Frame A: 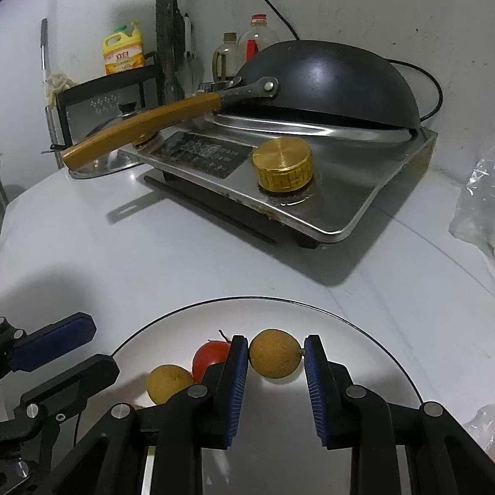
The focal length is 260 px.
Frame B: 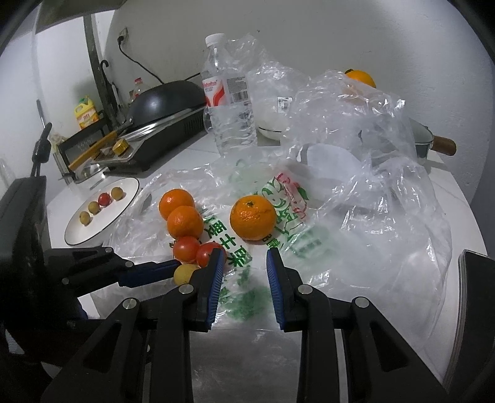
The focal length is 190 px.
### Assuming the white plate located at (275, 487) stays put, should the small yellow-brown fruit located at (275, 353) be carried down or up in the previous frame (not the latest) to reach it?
Down

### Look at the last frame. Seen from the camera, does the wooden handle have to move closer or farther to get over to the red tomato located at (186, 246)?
Closer

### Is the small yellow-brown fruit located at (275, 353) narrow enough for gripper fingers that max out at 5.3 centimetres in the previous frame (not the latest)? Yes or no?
Yes

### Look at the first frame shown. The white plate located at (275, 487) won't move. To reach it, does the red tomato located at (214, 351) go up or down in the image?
Down

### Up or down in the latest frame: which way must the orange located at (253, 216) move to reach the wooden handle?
Up

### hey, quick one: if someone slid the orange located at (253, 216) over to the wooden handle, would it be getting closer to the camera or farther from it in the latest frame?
Farther

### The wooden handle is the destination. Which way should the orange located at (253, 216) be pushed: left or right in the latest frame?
Left

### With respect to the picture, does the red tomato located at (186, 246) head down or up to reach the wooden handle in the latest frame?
Up

